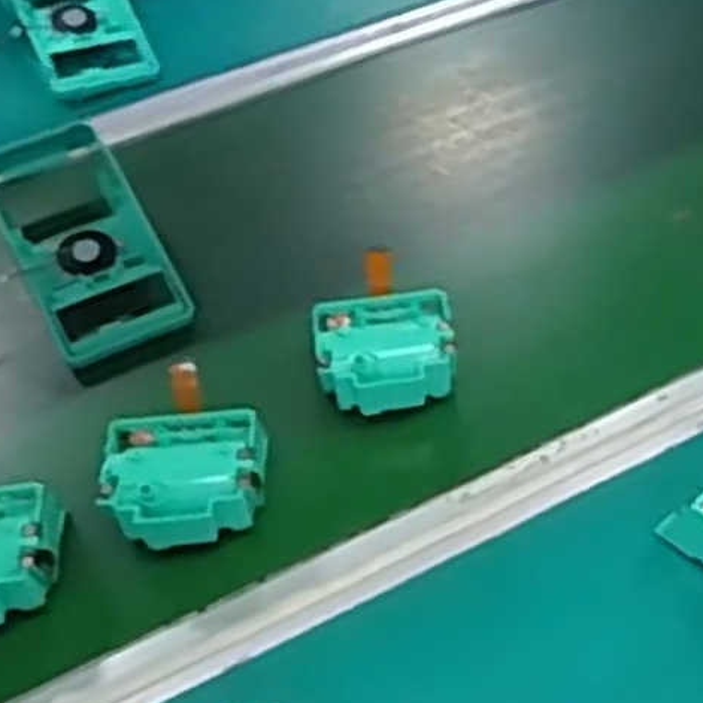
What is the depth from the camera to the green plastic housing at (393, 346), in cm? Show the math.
Edge pixels: (312, 353), (456, 353)
True size across the view ≈ 7.9 cm
Apparent size = 456 - 312 = 144 px
Focal length ≈ 1180 px
Depth = focal length · true size / apparent size = 1180 · 7.9 / 144 = 64.7 cm
